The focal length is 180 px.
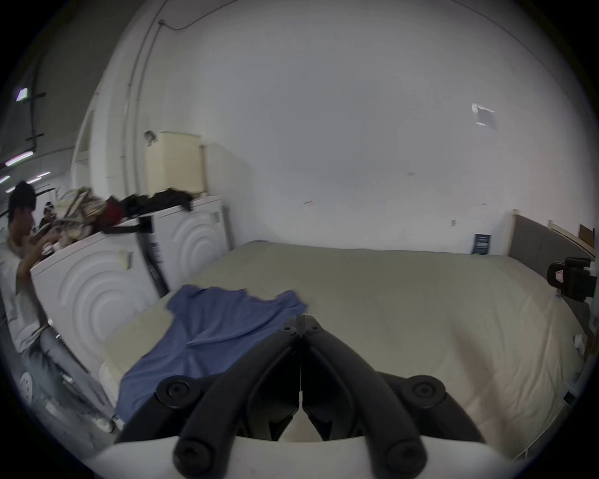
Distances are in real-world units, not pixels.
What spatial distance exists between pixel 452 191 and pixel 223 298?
1.368m

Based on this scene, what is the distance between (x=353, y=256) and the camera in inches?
37.42

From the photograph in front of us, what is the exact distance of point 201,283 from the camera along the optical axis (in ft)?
2.323

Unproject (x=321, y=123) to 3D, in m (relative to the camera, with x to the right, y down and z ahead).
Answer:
(0.131, -0.721, 0.934)

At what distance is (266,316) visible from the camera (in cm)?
51.9

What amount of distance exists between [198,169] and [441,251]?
180.1 cm

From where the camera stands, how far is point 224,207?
4.394 feet

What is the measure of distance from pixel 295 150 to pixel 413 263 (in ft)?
3.157

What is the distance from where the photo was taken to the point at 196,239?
906 mm

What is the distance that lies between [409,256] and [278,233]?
87.4 centimetres

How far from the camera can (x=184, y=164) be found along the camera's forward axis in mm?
975

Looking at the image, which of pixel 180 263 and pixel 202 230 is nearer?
pixel 180 263

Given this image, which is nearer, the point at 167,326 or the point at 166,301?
the point at 167,326

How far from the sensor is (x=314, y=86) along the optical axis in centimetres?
85.4

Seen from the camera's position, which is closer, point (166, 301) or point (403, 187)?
point (166, 301)

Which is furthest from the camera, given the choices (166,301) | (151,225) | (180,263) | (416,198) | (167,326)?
(416,198)

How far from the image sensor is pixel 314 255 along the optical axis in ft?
3.239

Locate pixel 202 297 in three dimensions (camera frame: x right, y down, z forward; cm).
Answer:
(-38.3, 22.7, 60.9)

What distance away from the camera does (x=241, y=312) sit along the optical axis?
1.771 ft

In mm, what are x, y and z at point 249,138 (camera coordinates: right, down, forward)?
(-356, -722, 1092)

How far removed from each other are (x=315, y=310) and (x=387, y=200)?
78.9 centimetres

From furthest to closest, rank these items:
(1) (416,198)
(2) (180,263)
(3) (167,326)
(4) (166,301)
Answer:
(1) (416,198) → (2) (180,263) → (4) (166,301) → (3) (167,326)

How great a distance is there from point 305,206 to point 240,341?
894mm
